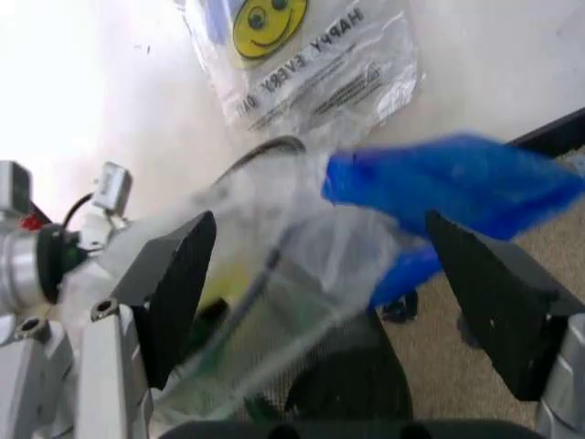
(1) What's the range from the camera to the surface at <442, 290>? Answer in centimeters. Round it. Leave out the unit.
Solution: 47
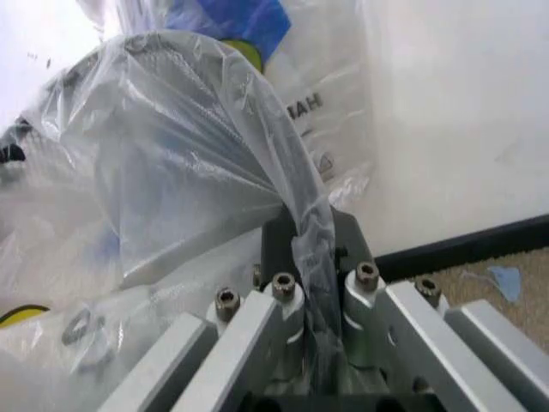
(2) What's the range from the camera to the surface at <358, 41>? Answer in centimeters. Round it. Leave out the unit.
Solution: 31
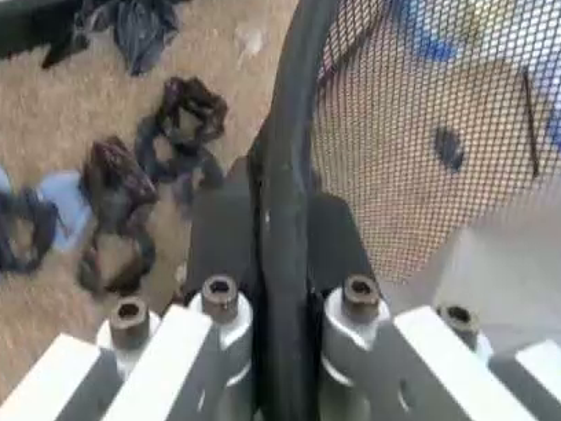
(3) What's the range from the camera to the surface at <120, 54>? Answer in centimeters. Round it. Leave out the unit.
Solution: 42
